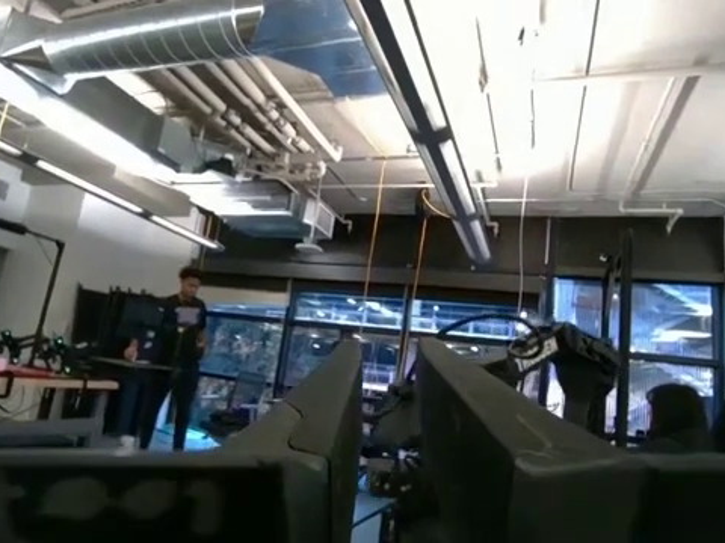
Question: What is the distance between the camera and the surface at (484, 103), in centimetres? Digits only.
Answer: 291.9

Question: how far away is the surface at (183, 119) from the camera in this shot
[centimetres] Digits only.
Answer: 397.0

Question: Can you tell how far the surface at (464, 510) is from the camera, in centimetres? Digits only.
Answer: 7.6

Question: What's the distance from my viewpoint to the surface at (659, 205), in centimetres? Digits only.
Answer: 378.8

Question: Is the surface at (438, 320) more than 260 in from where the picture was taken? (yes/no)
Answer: No.

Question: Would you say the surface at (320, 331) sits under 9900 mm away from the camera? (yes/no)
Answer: Yes.

